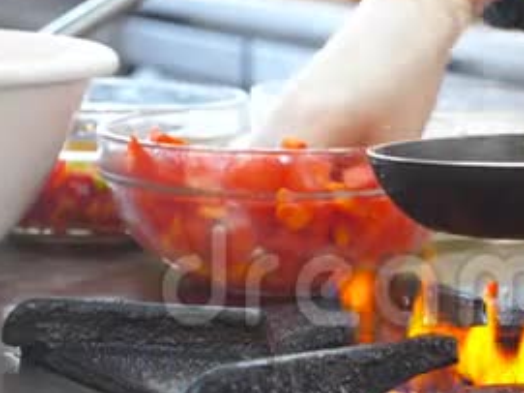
The camera depth at the glass bowl located at 248,208 is 1.60 m.
In real life, the glass bowl located at 248,208 is about 0.20 m long.
The camera depth at the white latex glove located at 376,66 is 1.77 m.
